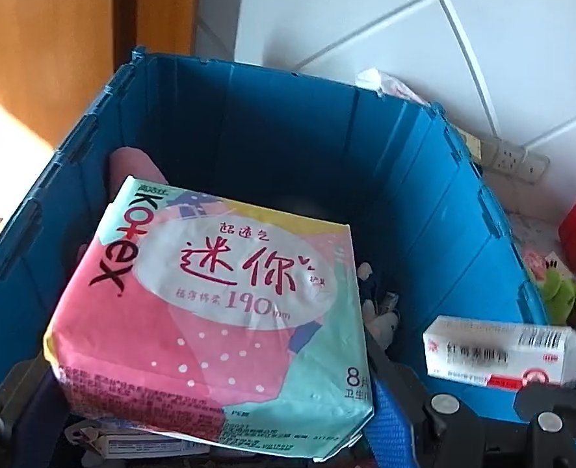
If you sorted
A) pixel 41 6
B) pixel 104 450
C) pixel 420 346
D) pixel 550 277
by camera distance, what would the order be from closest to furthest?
pixel 104 450
pixel 420 346
pixel 41 6
pixel 550 277

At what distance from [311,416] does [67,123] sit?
2.411 feet

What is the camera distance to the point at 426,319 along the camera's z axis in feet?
1.381

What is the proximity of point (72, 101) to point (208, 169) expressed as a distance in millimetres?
304

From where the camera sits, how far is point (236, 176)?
57.7 cm

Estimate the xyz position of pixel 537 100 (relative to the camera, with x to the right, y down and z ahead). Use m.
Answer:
(0.593, -0.290, 0.758)

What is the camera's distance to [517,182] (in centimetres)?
90.7

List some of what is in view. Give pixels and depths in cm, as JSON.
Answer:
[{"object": "pink-and-teal pad pack", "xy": [217, 298], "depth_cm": 9.9}, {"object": "open blue bin", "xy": [276, 116], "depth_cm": 51.7}]

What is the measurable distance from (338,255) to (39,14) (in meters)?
0.661

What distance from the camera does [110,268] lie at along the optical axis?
9.6 cm

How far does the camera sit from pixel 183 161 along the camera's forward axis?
55.5 centimetres

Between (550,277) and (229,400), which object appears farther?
(550,277)

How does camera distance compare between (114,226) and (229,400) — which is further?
(114,226)

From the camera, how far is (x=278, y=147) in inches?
21.56

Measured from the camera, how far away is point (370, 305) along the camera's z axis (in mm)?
446

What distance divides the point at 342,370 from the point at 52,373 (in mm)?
70

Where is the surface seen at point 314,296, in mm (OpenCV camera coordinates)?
(7, 17, 109)

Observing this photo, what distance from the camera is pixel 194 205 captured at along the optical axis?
0.122m
